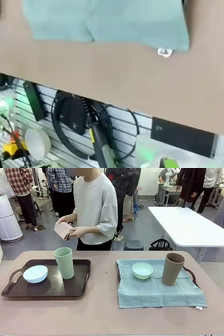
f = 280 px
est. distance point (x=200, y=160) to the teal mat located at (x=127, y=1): 37cm
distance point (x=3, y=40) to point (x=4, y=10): 9cm
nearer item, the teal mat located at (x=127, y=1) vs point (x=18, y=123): the teal mat located at (x=127, y=1)
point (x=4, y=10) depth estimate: 73cm
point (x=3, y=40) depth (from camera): 76cm
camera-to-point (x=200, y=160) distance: 58cm
